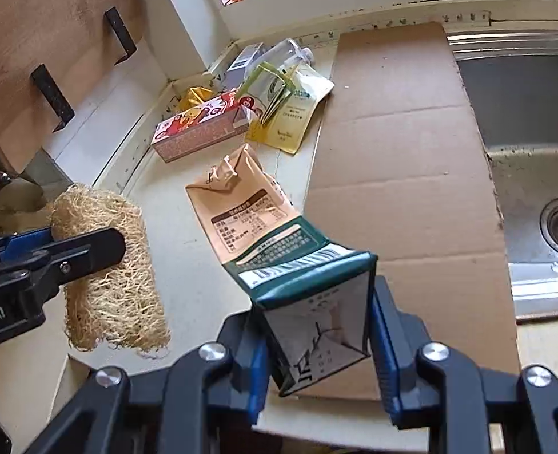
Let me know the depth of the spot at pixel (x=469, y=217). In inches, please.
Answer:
About 9 inches from the camera.
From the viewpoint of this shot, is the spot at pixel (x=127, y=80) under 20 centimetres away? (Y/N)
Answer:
N
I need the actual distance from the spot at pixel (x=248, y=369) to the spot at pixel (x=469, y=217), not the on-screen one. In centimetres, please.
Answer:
22 centimetres
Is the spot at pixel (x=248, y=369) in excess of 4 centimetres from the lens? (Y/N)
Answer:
Y
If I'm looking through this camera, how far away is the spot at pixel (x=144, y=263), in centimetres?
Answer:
The depth is 17 centimetres.
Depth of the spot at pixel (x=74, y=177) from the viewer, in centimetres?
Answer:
It's roughly 41 centimetres from the lens.
